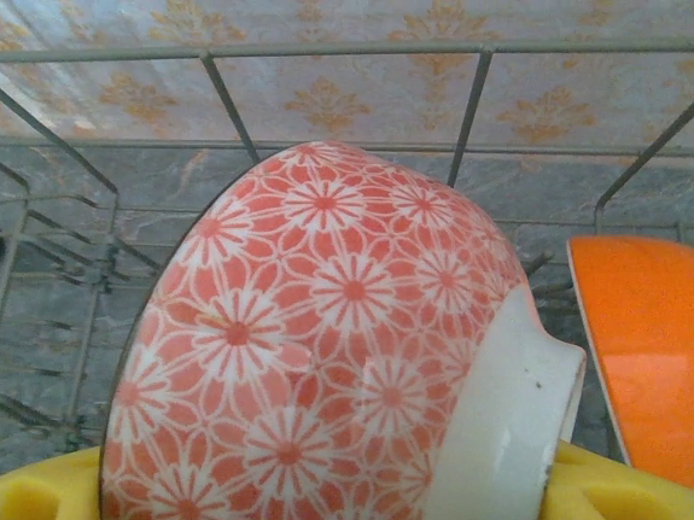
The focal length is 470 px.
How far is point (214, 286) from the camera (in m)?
0.071
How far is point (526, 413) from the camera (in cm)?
7.2
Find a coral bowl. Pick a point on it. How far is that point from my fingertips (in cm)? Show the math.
Where the fingertips would meet: at (333, 463), depth: about 9.3 cm
Coral bowl: at (327, 362), depth: about 6.6 cm
Ahead = object depth - fingertip depth = 6.6 - 9.3 = -2.7 cm
Right of the fingertips: about -0.1 cm
Down from the fingertips: about -2.4 cm
Total distance = sqrt(ahead^2 + right^2 + down^2) = sqrt((-2.7)^2 + (-0.1)^2 + (-2.4)^2) = 3.6 cm
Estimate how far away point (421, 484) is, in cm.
6.7
